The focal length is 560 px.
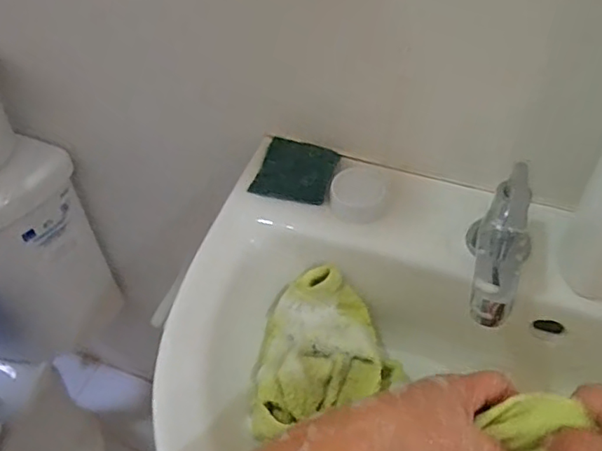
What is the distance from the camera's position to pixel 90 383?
4.379ft

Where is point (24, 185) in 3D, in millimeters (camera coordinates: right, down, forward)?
(-332, -48, 674)

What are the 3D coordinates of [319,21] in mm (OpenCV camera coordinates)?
(28, -304, 834)

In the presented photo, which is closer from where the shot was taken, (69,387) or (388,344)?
(388,344)

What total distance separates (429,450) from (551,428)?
0.223 feet

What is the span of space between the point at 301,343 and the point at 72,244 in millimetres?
438

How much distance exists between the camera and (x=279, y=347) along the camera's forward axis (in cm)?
48.3

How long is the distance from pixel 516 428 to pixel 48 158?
0.60 metres

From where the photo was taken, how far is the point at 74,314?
900 millimetres

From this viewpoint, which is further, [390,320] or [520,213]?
[390,320]

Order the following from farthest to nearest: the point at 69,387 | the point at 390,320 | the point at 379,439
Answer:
the point at 69,387 → the point at 390,320 → the point at 379,439

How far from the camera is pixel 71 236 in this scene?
77.6cm

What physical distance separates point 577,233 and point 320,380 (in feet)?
0.77

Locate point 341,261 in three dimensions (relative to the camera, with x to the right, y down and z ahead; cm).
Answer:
(3.7, 3.3, 51.0)

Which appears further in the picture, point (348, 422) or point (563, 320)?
point (563, 320)

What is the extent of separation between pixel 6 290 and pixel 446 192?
62.7cm

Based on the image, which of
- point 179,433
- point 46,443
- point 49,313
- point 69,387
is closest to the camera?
point 179,433

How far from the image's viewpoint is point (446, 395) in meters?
0.33

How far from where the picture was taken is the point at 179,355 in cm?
43.5

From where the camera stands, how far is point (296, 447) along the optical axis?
1.022 ft

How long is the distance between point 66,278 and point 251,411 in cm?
48.1

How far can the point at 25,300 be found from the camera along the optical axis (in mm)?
821

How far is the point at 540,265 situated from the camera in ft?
1.53
